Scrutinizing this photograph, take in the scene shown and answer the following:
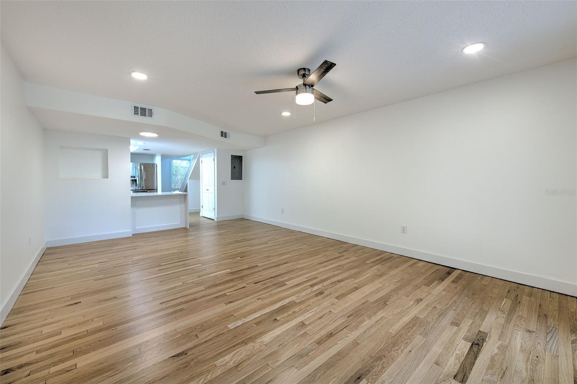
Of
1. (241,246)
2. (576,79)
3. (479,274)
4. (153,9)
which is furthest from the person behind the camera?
(241,246)

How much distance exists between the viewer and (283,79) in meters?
2.95

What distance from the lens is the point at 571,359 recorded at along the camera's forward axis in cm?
161

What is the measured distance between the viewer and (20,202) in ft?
8.62

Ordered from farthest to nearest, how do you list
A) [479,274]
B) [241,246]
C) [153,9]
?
[241,246] > [479,274] > [153,9]

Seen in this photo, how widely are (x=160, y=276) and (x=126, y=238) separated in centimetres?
266

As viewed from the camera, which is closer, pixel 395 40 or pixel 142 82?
pixel 395 40

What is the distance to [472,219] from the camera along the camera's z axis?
3148 millimetres

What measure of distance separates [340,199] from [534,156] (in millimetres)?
2842

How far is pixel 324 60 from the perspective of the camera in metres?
2.50

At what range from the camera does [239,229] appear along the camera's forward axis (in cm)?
582

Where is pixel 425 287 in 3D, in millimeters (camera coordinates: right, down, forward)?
(1602, 1123, 2680)

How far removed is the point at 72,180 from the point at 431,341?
6055 mm

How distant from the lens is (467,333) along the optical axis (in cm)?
188

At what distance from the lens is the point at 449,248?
3.37m

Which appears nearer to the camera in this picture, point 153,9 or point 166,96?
point 153,9

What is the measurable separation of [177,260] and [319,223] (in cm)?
301

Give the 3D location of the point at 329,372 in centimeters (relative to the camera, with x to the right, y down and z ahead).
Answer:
(27, 118, 149)

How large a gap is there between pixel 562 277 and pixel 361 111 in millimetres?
3487

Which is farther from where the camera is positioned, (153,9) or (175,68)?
(175,68)

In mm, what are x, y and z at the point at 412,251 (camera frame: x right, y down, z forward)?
(2018, 973, 3719)

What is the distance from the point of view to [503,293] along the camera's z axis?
2553 mm

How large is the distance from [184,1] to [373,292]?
3.18 meters
